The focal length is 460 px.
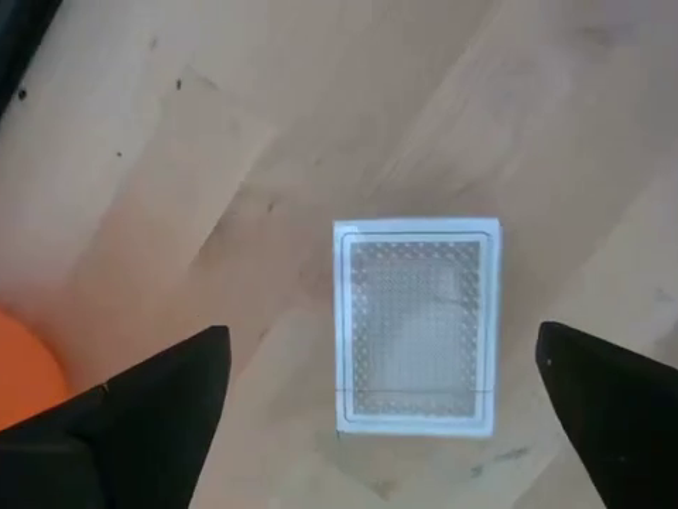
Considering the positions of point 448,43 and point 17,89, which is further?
point 17,89

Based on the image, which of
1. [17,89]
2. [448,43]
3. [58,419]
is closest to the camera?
[58,419]

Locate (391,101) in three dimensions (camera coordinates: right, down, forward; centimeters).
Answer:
(2.2, -6.3, 18.9)

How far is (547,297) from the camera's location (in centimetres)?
19.5

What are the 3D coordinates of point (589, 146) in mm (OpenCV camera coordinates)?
(101, -44, 184)

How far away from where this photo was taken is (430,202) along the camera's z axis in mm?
194

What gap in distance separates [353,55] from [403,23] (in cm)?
2.3

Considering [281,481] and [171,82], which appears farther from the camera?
[281,481]

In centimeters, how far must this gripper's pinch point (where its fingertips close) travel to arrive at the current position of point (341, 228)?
9.6

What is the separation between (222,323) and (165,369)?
0.444 ft

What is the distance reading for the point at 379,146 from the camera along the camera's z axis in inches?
7.58

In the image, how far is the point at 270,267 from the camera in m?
0.21

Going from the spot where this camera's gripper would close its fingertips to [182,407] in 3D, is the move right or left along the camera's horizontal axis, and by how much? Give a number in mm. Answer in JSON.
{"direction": "left", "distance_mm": 38}

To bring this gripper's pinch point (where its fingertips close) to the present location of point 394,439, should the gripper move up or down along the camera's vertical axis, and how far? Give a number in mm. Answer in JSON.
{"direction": "down", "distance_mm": 66}

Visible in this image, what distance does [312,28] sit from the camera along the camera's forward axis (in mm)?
188

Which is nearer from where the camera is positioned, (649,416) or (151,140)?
(649,416)

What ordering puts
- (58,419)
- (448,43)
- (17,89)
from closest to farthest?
(58,419) → (448,43) → (17,89)

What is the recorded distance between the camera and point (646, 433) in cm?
7.3

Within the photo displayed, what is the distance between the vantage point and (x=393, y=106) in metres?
0.19

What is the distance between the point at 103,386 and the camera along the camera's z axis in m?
0.07

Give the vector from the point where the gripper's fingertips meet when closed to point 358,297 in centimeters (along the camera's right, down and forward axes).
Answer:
(-0.2, -0.1, 9.5)

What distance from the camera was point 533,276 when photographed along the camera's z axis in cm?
19.4

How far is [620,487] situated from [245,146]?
0.17 metres

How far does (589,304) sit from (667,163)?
0.210ft

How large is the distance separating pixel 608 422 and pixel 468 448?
14.1 cm

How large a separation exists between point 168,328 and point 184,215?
0.06m

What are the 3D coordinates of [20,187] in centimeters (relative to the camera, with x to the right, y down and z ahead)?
(-15.0, -3.1, 21.3)
